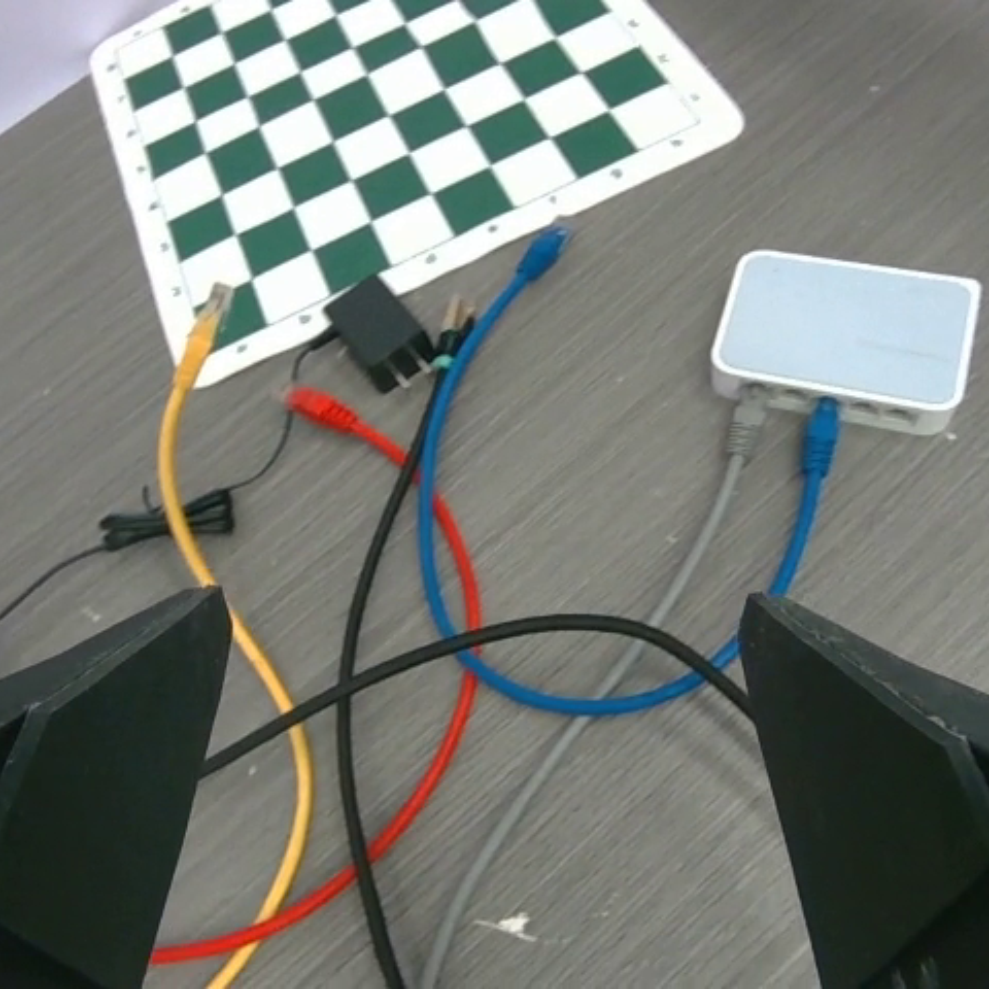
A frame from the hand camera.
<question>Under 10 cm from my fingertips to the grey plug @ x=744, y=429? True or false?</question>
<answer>false</answer>
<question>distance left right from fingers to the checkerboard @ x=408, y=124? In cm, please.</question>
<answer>left 4.8 cm</answer>
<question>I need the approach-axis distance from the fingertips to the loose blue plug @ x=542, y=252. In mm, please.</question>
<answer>approx. 302 mm</answer>
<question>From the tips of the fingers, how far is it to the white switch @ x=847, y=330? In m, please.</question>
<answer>approx. 0.297 m</answer>
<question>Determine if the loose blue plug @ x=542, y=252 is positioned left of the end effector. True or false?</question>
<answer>false</answer>
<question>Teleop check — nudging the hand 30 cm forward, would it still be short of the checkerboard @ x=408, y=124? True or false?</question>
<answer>true</answer>
